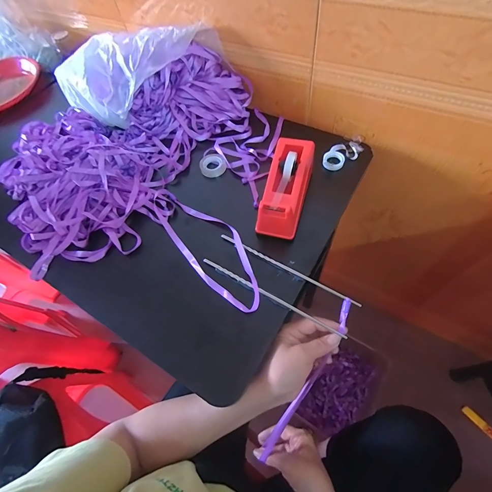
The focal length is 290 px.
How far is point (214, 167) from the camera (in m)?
0.53
